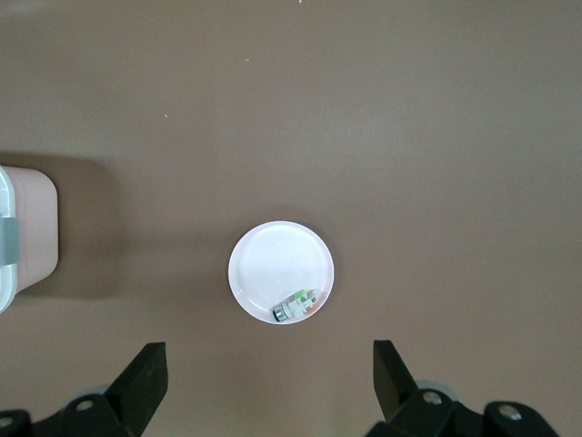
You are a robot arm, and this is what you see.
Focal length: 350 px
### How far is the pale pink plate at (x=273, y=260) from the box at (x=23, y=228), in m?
roughly 0.38 m

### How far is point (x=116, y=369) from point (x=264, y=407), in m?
roughly 0.29 m

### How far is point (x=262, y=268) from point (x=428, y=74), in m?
roughly 0.44 m

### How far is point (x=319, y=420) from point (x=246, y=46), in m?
roughly 0.69 m

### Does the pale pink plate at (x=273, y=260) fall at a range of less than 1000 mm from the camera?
Yes.

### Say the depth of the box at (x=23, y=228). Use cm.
Estimated at 51 cm.

